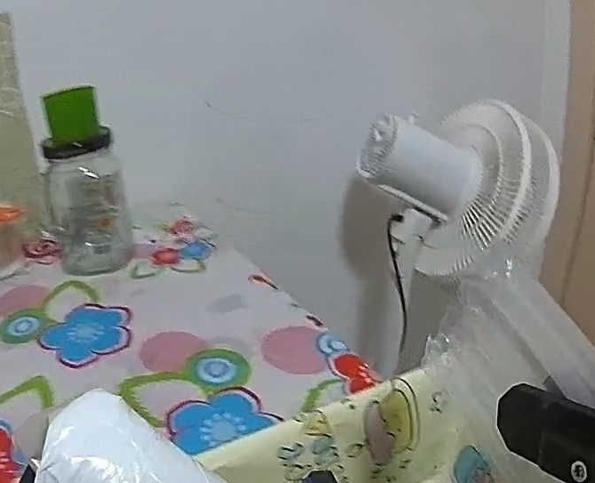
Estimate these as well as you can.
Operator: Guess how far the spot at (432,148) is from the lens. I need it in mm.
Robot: 702 millimeters
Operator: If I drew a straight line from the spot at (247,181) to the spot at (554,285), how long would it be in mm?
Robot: 846 millimeters
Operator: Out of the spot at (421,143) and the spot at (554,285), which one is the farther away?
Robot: the spot at (554,285)
